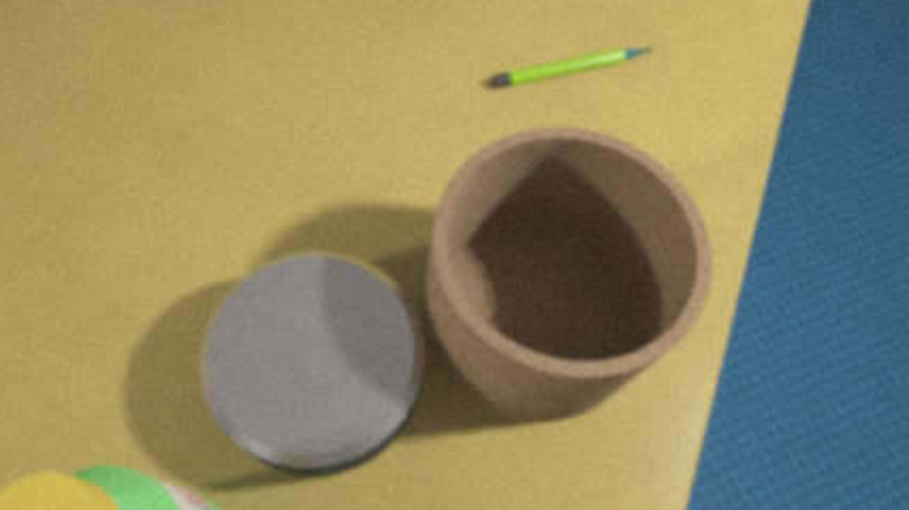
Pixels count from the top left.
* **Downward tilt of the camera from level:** 64°
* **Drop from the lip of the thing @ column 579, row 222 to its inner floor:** 67 mm
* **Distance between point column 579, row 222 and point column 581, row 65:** 97 mm
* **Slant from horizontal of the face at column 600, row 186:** 90°
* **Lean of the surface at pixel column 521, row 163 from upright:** 0°
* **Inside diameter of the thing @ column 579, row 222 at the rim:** 85 mm
